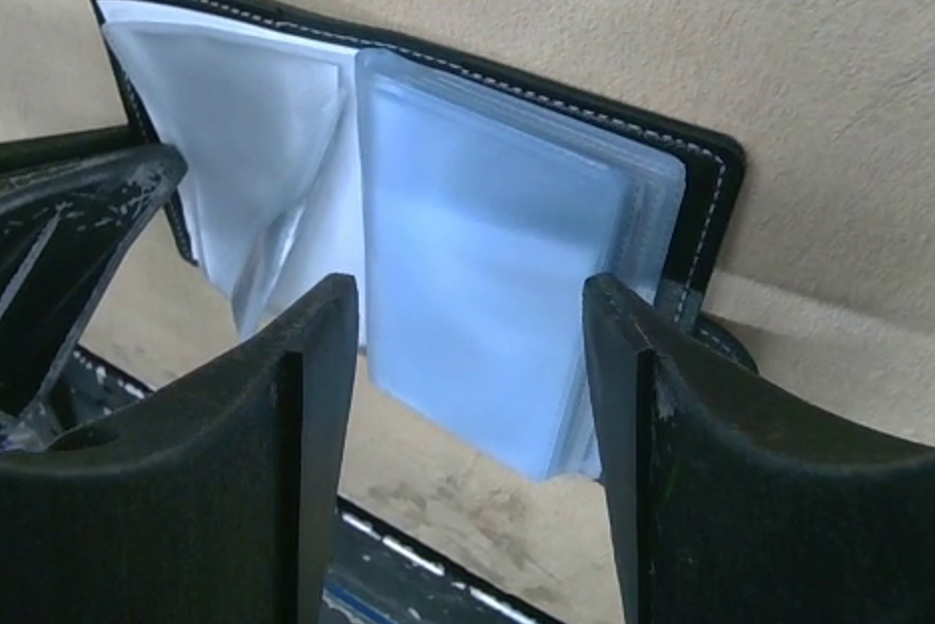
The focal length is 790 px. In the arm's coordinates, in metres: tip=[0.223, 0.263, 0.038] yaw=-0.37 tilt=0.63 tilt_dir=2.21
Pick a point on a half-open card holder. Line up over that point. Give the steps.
Half-open card holder: at (447, 176)
Where the gripper would land: (512, 246)
Offset right in the picture ~ -0.015 m
Offset up in the picture ~ 0.012 m
Picture right, in the arm's axes = (cos(yaw), sin(yaw)) = (cos(-0.37), sin(-0.37)) = (0.932, -0.362)
Picture up, in the arm's axes = (-sin(yaw), cos(yaw)) = (0.362, 0.932)
Move = offset right * picture right + offset up * picture up = -0.015 * (0.932, -0.362) + 0.012 * (0.362, 0.932) = (-0.010, 0.017) m
Target = tip + move = (0.223, 0.263) + (-0.010, 0.017) = (0.213, 0.280) m
Length of the move = sqrt((-0.010)**2 + 0.017**2) = 0.01972 m
Lined up before the move (within 0.02 m)? 0.01972 < 0.02, so yes
